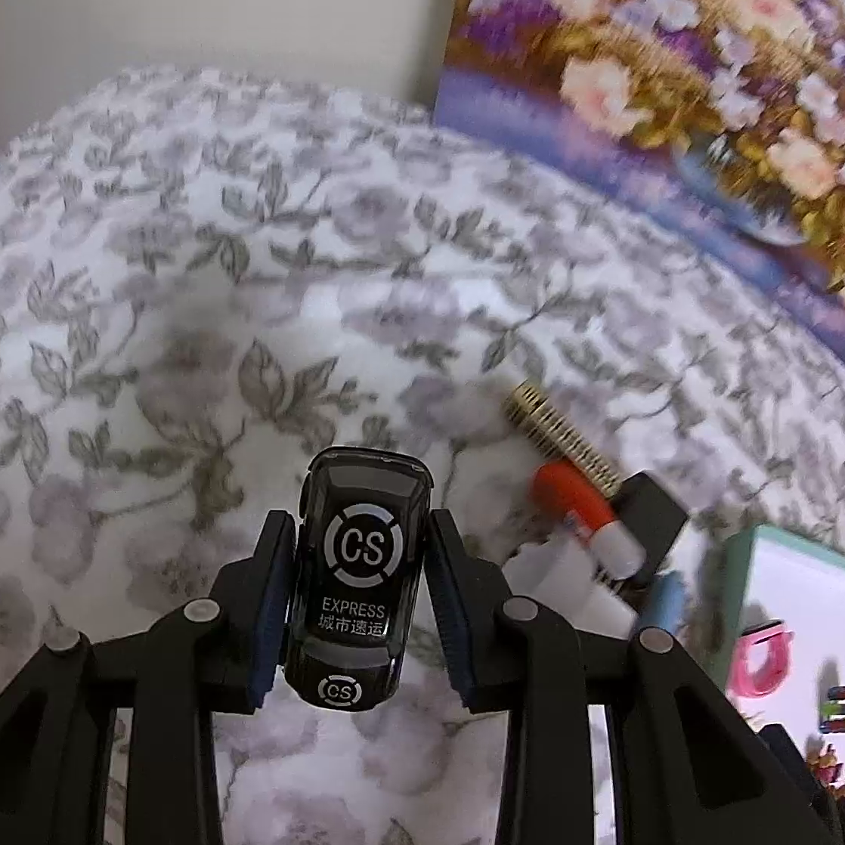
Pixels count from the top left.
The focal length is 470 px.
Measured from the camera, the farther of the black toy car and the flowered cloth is the flowered cloth.
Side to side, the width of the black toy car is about 3 centimetres.
